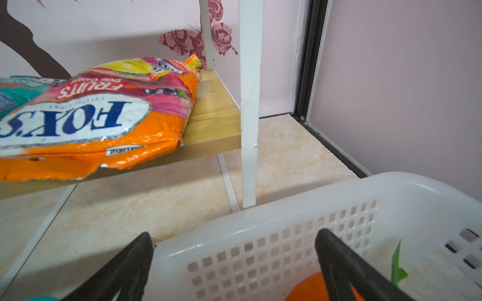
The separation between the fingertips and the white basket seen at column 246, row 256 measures 4 centimeters.
